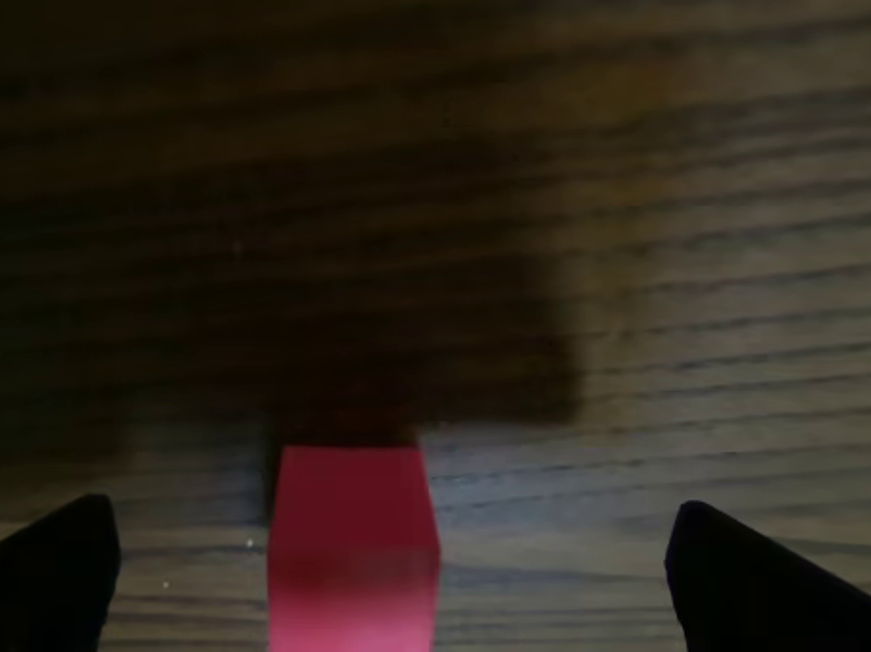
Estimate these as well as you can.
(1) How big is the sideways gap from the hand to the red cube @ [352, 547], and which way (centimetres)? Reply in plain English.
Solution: From here, 0.4 cm to the left.
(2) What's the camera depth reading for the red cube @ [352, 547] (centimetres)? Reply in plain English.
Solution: It's 9.0 cm away.
